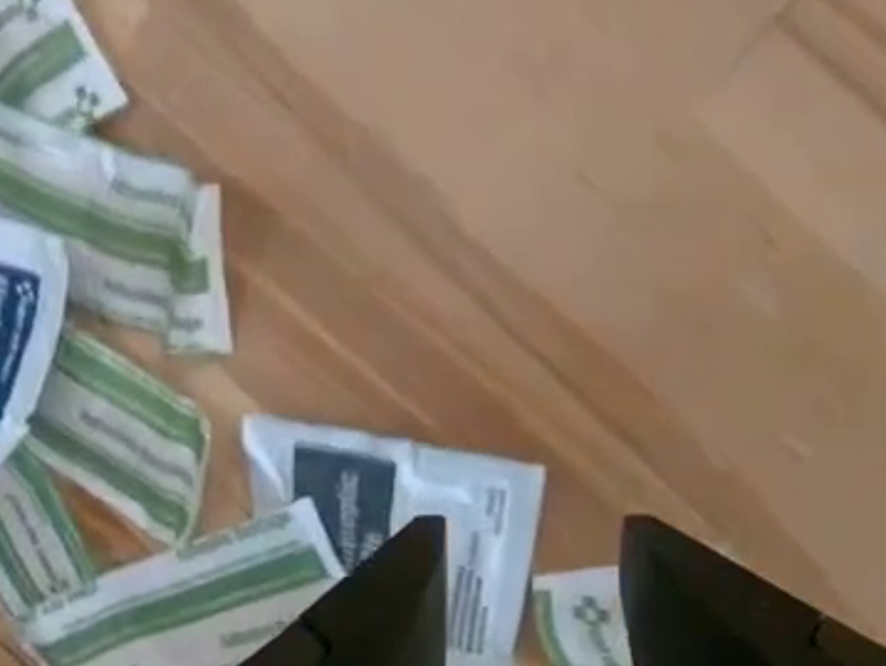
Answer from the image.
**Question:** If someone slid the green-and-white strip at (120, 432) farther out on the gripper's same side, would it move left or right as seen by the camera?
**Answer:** left

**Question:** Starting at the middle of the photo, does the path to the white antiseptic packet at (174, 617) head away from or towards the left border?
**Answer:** towards

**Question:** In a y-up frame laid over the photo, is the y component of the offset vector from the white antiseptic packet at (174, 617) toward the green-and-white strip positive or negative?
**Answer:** positive

